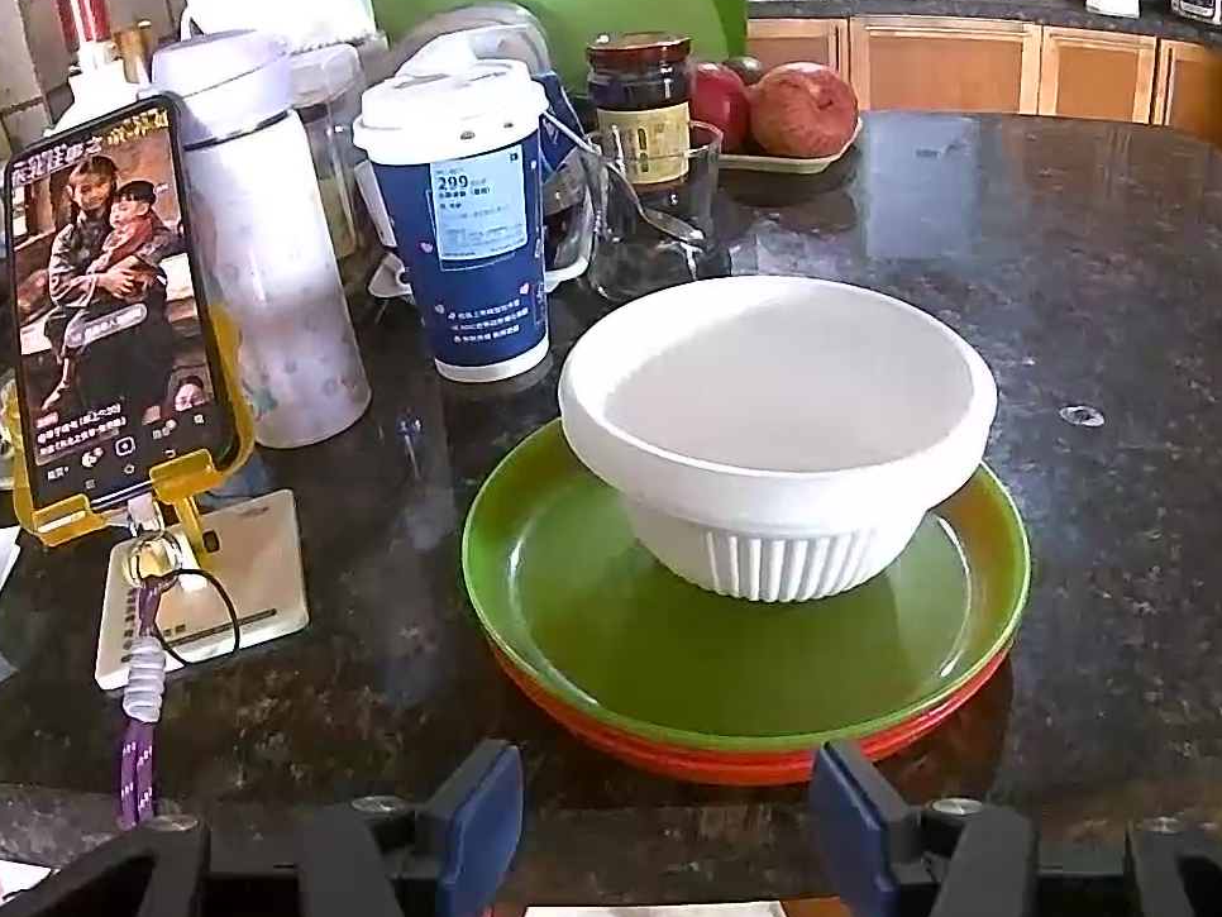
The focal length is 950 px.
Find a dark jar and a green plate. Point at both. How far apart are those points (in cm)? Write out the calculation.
Dark jar: pixel (643, 99), depth ≈ 52.5 cm
Green plate: pixel (609, 630), depth ≈ 30.5 cm
Difference across the image ≈ 29.5 cm
Depth difference = 52.5 - 30.5 = 22.0 cm
Straight-line distance = sqrt(difference across the image^2 + depth difference^2) = sqrt(29.5^2 + 22.0^2) = 36.8 cm
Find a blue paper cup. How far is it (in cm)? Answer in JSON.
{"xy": [463, 225], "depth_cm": 39.9}
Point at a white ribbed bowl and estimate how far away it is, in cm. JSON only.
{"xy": [776, 428], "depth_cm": 32.1}
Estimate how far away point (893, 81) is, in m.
2.514
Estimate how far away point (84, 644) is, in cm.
32.8
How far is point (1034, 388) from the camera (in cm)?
42.4
